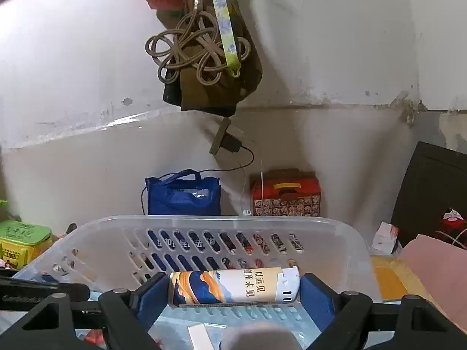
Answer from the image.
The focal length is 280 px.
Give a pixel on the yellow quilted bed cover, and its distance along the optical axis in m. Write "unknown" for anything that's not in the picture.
unknown

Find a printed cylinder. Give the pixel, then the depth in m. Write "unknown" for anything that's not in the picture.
(x=235, y=286), 0.12 m

